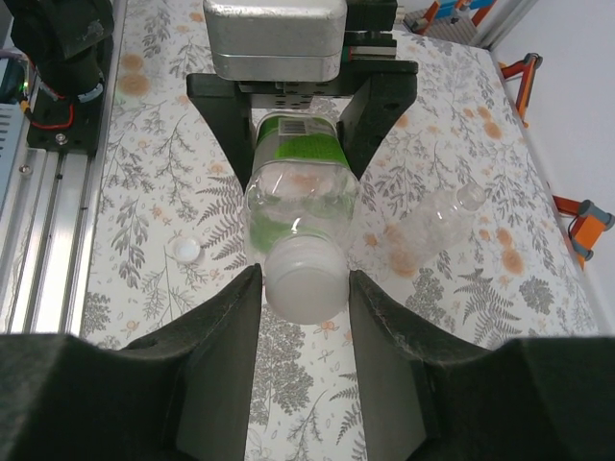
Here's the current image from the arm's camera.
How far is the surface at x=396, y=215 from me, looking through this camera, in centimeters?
Roughly 54.8cm

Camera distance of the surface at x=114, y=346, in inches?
Roughly 14.7in

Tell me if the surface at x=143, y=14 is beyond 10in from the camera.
Yes

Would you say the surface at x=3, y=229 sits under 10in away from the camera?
No

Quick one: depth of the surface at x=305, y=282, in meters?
Roughly 0.141m

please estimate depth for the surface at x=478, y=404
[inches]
Roughly 1.7in

